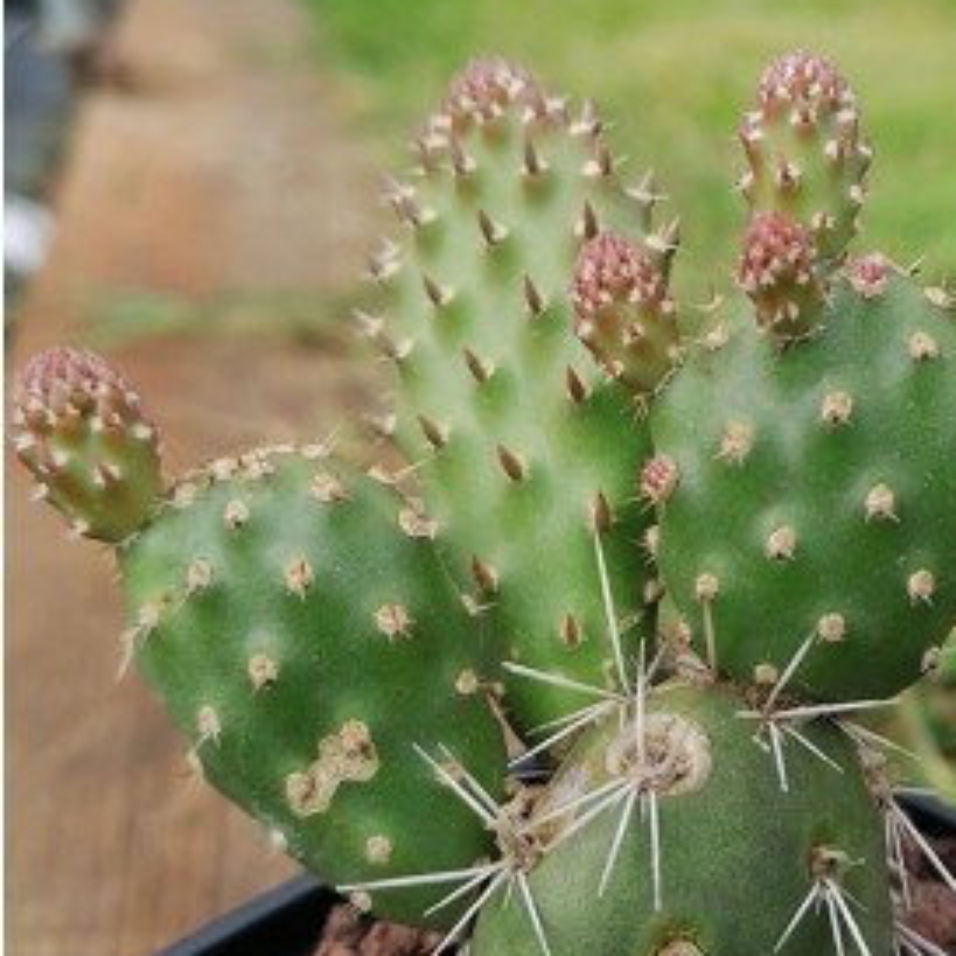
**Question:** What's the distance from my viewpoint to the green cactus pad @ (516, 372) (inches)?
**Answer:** Approximately 11.9 in

